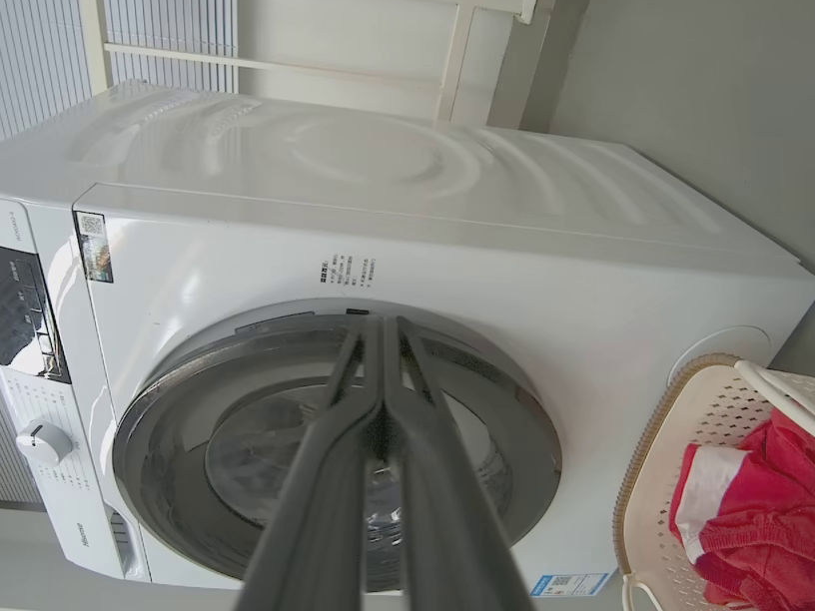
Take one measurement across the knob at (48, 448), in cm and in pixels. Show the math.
Actual span ~ 6.0 cm
Opposite edges: (27, 426), (61, 461)
Span in pixels = sqrt((61 - 27)**2 + (461 - 426)**2) = 49 px
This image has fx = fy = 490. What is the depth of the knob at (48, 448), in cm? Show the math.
Depth = focal length * actual span / span in pixels = 490 * 6.0 / 49 = 60.0 cm
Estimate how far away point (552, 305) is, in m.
0.49
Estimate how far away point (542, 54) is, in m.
1.16
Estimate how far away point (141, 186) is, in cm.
47.1
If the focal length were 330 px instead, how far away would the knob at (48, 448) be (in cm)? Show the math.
Depth = focal length * actual span / span in pixels = 330 * 6.0 / 49 = 40.4 cm
